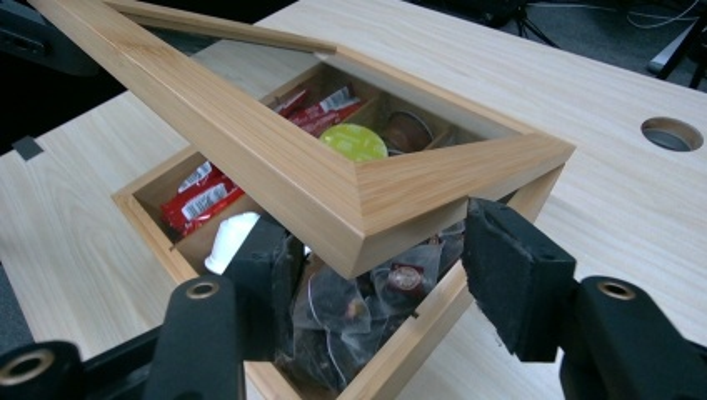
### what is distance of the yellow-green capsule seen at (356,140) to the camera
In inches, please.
10.9 inches

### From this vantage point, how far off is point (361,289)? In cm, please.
21.8 centimeters

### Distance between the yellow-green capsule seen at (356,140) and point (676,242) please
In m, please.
0.260 meters

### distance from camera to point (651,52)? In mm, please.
1429 millimeters

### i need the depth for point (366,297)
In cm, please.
21.5 centimeters

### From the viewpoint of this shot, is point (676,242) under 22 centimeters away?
nope

